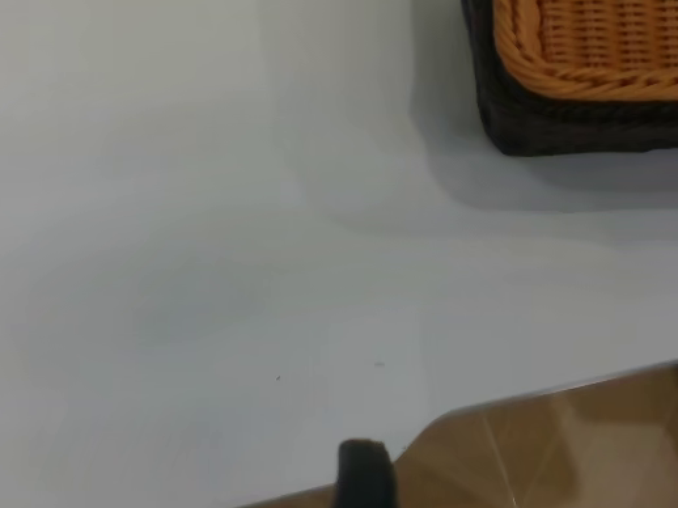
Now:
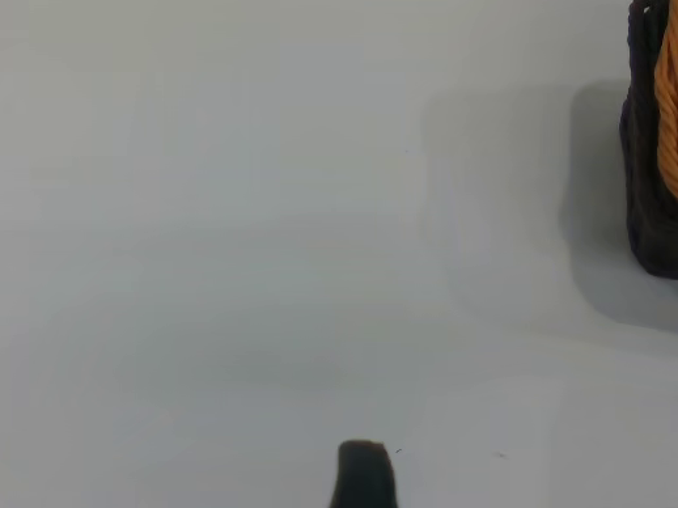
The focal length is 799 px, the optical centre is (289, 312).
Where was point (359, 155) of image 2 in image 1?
[198, 71]
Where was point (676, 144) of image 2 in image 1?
[511, 23]
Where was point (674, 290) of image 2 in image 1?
[530, 168]
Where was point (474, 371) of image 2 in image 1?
[348, 283]
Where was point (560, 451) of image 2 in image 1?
[440, 348]
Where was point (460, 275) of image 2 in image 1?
[321, 187]
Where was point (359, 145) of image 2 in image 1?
[196, 61]
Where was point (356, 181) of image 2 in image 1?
[200, 101]
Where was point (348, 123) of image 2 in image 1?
[181, 37]
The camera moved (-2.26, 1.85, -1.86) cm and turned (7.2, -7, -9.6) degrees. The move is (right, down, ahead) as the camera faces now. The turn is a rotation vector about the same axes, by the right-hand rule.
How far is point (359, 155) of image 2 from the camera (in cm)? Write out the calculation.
Same point in image 1: (198, 71)
Lens distortion: small
Corrected for the turn = (198, 71) rotated by (-7.2, 7, 9.6) degrees = (329, 174)
Disparity in x = 329 - 359 = -30 px
Pixels from centre = 329 - 289 = 40 px
Depth = (focal length × move right - pixels from centre × move ahead) / disparity = (799 × (-2.26) - 40 × (-1.86)) / (-30) = (-1805.74 - (-74.4)) / (-30) = -1731.34 / (-30) = 57.7 cm
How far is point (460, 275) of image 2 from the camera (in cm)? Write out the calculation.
Same point in image 1: (321, 187)
Lens distortion: small
Corrected for the turn = (321, 187) rotated by (-7.2, 7, 9.6) degrees = (431, 302)
Disparity in x = 431 - 460 = -29 px
Pixels from centre = 431 - 289 = 142 px
Depth = (focal length × move right - pixels from centre × move ahead) / disparity = (799 × (-2.26) - 142 × (-1.86)) / (-29) = (-1805.74 - (-264.12)) / (-29) = -1541.62 / (-29) = 53.2 cm
